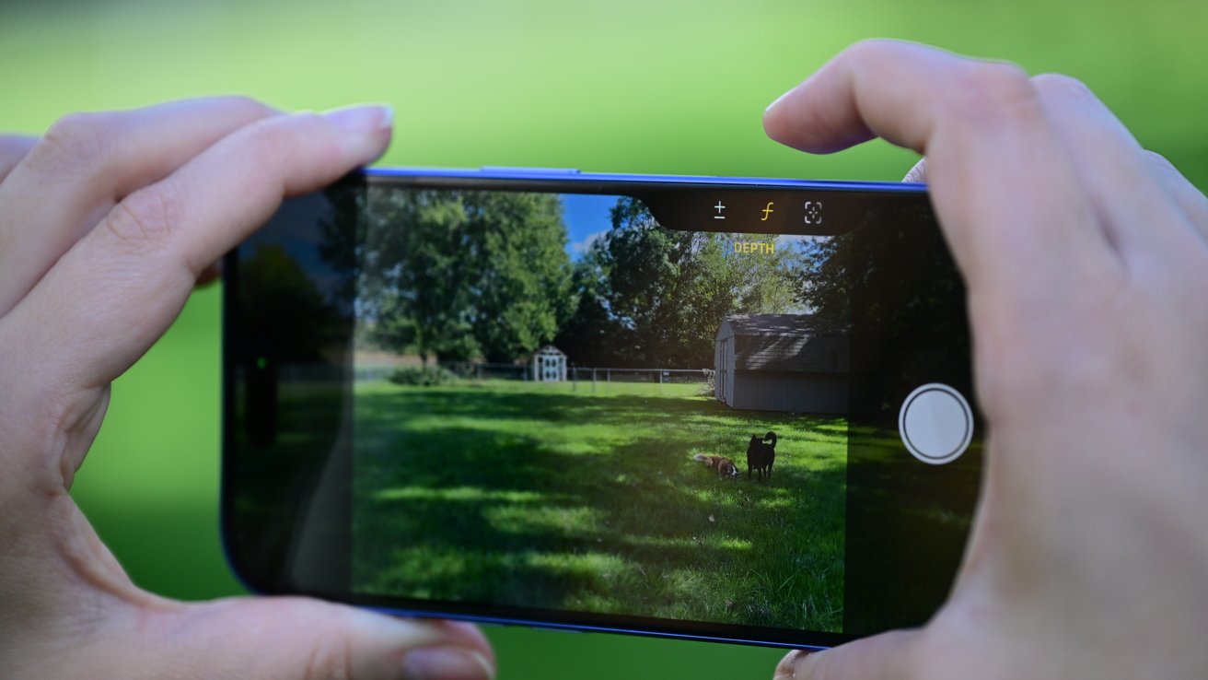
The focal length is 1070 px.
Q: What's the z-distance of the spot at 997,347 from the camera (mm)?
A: It's roughly 129mm from the lens.
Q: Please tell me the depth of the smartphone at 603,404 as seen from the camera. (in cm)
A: The smartphone at 603,404 sits about 17.5cm away.
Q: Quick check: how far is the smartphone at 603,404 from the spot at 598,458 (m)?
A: It's about 0.009m.
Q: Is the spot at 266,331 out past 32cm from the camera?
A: nope
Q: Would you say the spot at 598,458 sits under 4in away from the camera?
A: nope
